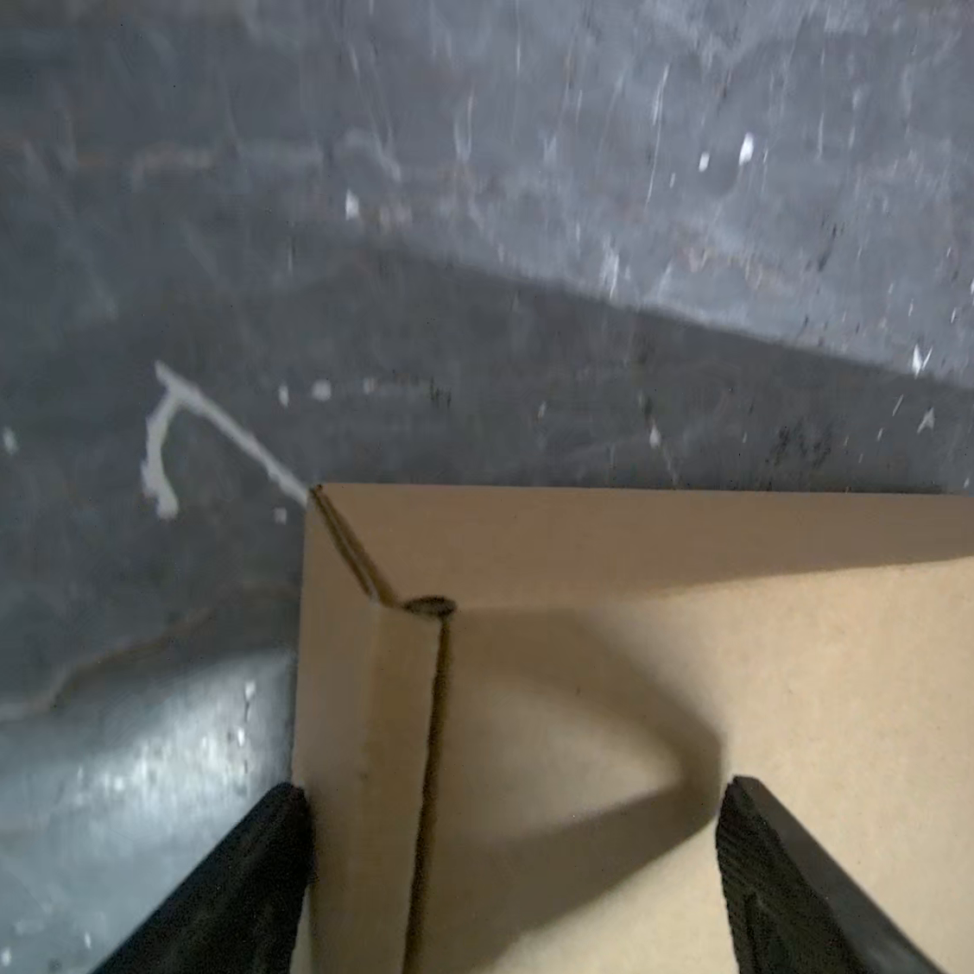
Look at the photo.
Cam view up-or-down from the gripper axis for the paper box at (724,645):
Up
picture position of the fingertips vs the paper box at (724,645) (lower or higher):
Lower
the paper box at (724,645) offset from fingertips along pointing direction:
1.2 cm
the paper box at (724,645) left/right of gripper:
Right
